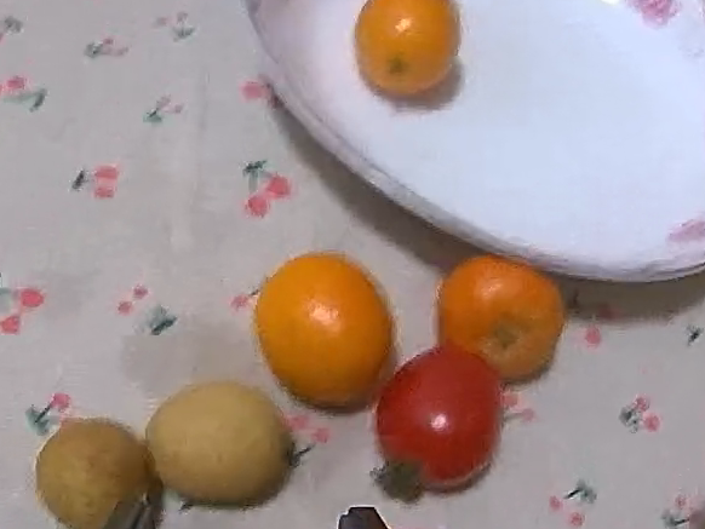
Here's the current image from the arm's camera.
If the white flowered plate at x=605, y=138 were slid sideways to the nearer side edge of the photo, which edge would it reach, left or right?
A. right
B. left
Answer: A. right
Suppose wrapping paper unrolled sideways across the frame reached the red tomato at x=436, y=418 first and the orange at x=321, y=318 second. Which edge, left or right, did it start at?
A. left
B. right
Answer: B. right
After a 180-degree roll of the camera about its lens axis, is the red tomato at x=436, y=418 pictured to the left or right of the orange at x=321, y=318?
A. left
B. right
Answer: A. left
